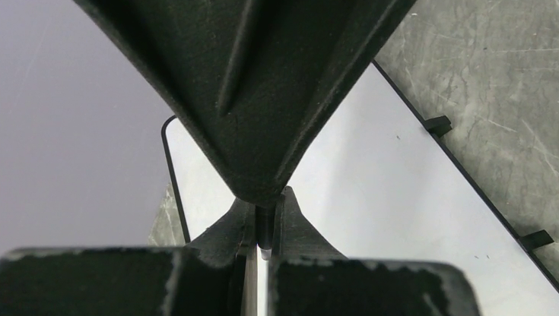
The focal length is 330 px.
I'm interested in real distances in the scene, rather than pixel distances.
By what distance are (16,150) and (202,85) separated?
0.592m

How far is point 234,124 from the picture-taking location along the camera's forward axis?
0.273 ft

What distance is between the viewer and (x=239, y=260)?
0.223ft

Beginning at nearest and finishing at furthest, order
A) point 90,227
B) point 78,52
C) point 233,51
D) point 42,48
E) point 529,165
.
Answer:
point 233,51
point 529,165
point 42,48
point 78,52
point 90,227

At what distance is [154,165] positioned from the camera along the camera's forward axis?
694mm

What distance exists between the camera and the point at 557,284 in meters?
0.279

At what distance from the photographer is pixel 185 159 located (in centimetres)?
39.1

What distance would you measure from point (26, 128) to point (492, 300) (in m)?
0.653

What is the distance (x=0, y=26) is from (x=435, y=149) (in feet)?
1.995

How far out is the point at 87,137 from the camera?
587 millimetres

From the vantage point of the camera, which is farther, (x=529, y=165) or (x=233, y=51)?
(x=529, y=165)

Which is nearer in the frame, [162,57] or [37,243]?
[162,57]

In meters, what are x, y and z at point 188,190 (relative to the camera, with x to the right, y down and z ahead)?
(-0.102, 0.036, 0.370)

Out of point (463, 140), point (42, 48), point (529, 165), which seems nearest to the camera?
point (529, 165)

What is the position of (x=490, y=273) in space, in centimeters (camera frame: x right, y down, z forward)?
(19.0, 10.4, 29.1)

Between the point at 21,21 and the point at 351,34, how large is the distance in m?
0.601

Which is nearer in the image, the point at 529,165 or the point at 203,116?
the point at 203,116

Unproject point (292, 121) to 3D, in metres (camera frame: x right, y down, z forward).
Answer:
(0.003, -0.009, 0.082)

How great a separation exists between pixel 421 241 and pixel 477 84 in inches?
8.18

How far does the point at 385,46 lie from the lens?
472mm

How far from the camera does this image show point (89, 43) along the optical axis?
1.811 ft

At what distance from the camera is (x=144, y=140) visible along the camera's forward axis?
66.5 cm

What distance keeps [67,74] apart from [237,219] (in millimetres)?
577
